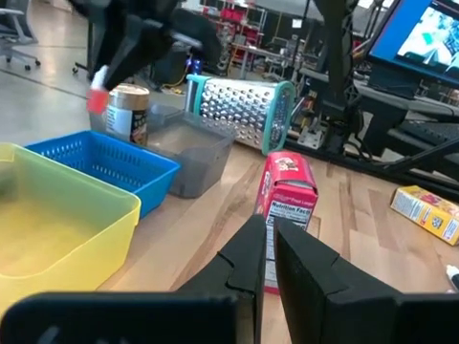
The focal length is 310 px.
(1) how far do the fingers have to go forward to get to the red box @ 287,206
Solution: 6.1 inches from the fingertips.
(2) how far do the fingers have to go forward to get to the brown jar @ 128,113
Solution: 13.9 inches from the fingertips.
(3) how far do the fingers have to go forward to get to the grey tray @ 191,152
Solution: 12.2 inches from the fingertips.
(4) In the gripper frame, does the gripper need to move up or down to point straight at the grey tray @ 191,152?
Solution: Move down.
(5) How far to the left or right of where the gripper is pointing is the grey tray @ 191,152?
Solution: About 3.1 inches to the left.
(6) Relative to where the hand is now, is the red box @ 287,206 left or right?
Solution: Going by the photo, right.
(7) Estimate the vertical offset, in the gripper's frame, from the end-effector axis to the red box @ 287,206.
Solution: It's 2.6 inches down in the gripper's frame.
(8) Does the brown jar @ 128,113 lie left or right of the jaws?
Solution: Left!
